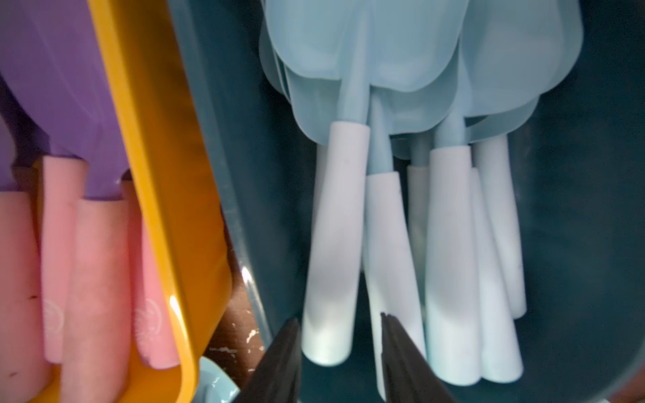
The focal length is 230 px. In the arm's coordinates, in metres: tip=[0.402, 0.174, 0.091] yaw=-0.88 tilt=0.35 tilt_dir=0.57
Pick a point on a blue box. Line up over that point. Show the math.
Blue box: at (586, 279)
Going straight down, the gripper lands at: (327, 330)
Gap right in the picture ~ 0.137 m
Gap up in the picture ~ 0.011 m
Picture right, in the arm's axes = (cos(yaw), sin(yaw)) = (cos(-0.88), sin(-0.88)) = (0.637, -0.771)
Picture up, in the arm's axes = (-sin(yaw), cos(yaw)) = (0.771, 0.637)
Move = gap right * picture right + gap up * picture up = 0.137 * (0.637, -0.771) + 0.011 * (0.771, 0.637) = (0.096, -0.099) m
New position = tip + move = (0.402, 0.174) + (0.096, -0.099) = (0.498, 0.075) m
Length of the move = sqrt(0.096**2 + (-0.099)**2) = 0.138 m
Lined up already (within 0.02 m)? 0.138 >= 0.02, so no
